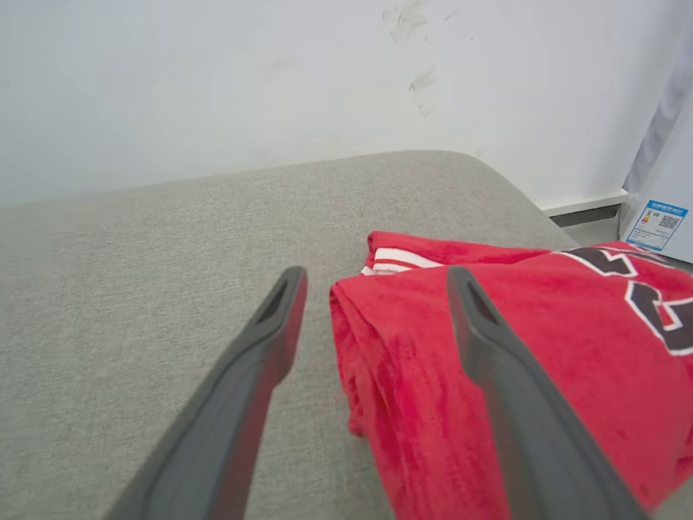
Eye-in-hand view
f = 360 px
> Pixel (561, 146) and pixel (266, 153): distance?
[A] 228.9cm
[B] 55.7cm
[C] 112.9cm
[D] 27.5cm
[B] 55.7cm
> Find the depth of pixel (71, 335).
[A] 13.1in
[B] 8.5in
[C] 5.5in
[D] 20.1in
[B] 8.5in
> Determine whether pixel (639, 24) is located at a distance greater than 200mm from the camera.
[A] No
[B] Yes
[B] Yes
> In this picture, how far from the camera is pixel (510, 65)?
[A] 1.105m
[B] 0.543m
[B] 0.543m
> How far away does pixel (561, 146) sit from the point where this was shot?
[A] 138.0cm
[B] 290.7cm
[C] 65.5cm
[C] 65.5cm
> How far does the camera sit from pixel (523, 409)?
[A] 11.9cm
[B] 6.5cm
[B] 6.5cm
